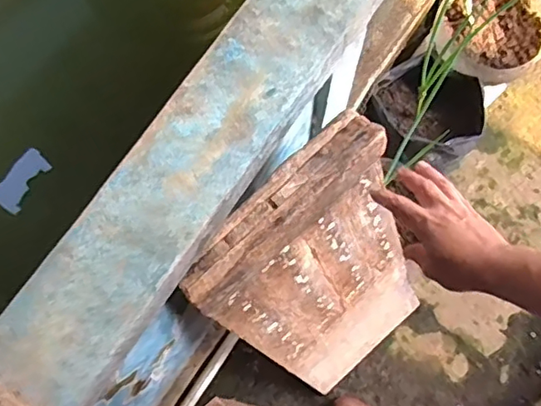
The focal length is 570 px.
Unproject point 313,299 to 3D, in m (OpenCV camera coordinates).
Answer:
(0.069, 0.153, 0.902)

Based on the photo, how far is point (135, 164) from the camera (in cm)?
59.0

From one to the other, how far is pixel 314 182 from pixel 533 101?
3.554 ft

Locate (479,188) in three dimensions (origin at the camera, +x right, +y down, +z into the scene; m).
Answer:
(0.525, -0.037, 1.422)

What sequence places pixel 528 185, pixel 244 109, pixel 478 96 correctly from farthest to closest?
pixel 528 185, pixel 478 96, pixel 244 109

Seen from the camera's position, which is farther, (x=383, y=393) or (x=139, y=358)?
(x=383, y=393)

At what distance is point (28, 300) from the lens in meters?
0.552

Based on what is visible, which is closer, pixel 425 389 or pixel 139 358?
pixel 139 358

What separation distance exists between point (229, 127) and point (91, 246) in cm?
18.9

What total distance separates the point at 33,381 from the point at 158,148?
0.841ft

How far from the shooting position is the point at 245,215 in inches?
25.94

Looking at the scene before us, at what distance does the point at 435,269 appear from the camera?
0.584 metres

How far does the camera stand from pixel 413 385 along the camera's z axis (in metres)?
1.299

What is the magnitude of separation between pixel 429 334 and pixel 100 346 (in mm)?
956

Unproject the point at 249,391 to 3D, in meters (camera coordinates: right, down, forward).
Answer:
(-0.047, 0.429, 1.298)

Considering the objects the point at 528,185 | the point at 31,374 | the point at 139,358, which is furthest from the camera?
the point at 528,185

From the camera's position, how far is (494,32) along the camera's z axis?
4.282 feet

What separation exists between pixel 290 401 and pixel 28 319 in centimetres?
85.2

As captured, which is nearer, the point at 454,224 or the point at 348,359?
the point at 454,224

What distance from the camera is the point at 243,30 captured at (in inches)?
24.90

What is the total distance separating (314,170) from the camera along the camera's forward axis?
0.661m

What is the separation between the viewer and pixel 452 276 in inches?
22.24

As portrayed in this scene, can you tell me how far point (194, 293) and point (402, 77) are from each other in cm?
88.3
